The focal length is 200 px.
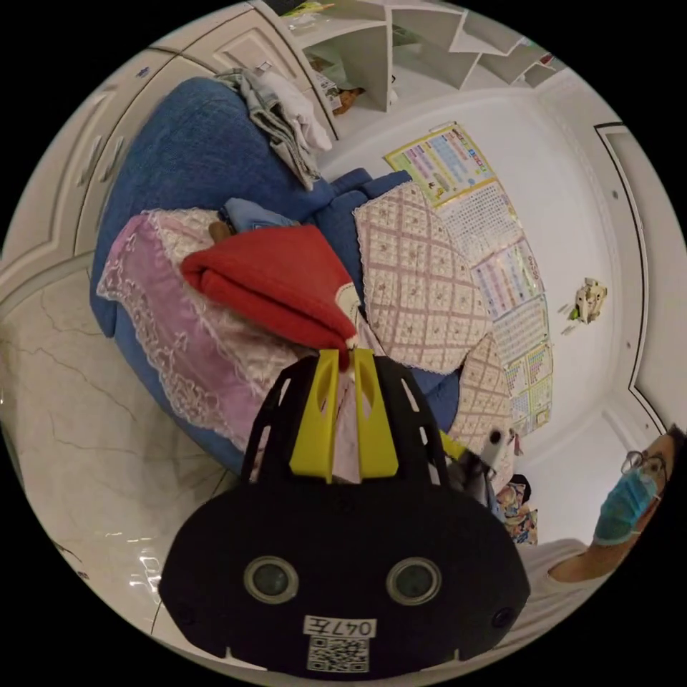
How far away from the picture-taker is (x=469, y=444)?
1298 millimetres

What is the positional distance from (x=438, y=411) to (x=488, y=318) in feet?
2.259

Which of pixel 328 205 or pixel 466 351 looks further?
pixel 466 351

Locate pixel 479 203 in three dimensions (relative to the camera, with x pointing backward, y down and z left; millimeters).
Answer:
(-1029, -1034, -953)

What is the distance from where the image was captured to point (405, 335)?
977 mm

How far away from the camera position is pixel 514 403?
168.9 centimetres

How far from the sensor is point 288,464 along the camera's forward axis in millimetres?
62

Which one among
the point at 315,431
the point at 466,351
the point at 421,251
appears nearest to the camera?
the point at 315,431

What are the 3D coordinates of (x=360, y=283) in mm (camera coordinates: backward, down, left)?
(-857, -285, -62)

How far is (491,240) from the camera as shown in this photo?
1130mm

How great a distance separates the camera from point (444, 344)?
104.8 cm

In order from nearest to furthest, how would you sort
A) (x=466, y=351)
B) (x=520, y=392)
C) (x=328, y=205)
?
1. (x=328, y=205)
2. (x=466, y=351)
3. (x=520, y=392)

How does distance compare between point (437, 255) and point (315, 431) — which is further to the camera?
point (437, 255)

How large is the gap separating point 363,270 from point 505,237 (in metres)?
1.253

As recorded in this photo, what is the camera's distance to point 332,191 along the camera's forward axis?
0.789 m

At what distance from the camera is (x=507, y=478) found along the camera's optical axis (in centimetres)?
173.8

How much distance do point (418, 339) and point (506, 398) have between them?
107.7 cm

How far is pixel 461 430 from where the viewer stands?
1.249m

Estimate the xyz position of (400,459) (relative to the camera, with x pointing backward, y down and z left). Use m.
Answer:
(-0.064, 0.040, -0.019)

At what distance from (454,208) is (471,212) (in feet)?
0.450

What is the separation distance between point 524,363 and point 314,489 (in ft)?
7.449

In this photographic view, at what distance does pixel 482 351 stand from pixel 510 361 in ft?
2.385

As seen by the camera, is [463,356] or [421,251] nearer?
[421,251]
